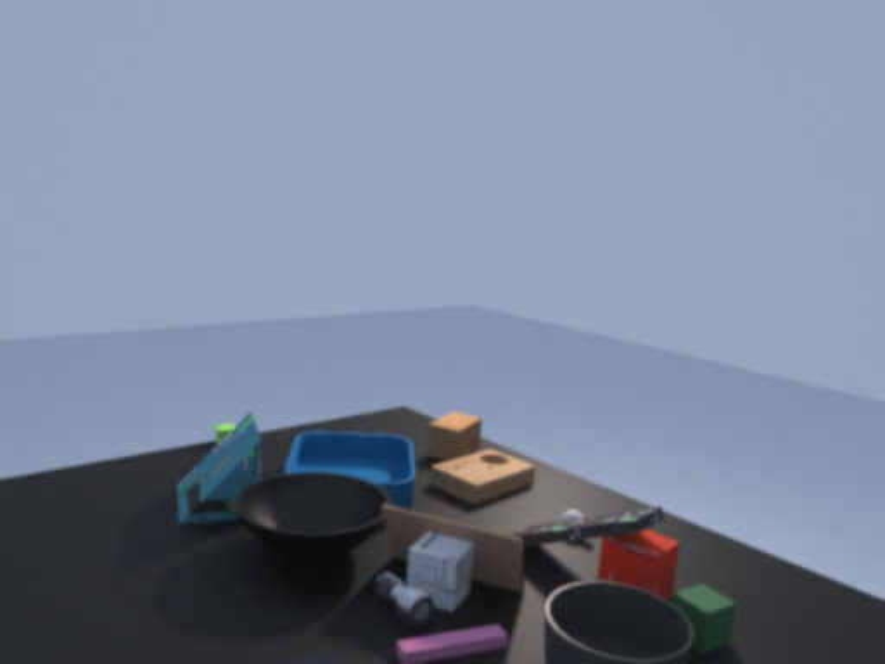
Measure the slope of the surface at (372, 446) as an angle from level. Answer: 90°
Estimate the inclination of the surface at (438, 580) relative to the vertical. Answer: 0°
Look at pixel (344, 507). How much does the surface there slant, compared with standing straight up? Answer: 44°
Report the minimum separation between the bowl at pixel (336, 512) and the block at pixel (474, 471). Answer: 14 cm
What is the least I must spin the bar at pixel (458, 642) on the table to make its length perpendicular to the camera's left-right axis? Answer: 67°
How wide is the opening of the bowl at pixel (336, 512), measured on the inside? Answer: 15 cm
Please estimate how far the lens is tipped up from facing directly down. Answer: 79°
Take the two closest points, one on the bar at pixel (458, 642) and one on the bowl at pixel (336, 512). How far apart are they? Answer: 13 cm
